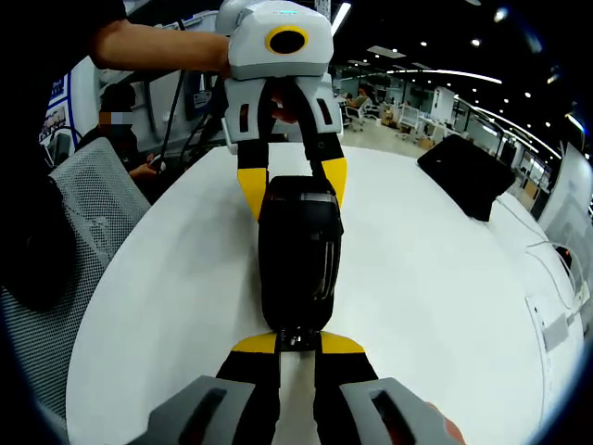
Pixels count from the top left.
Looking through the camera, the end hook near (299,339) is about 11.1 centimeters away.
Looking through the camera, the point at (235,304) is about 14.8 centimeters away.
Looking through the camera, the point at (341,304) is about 15.2 centimeters away.
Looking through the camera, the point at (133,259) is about 17.3 centimeters away.
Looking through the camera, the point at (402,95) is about 383.3 centimeters away.
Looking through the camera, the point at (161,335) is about 11.7 centimeters away.
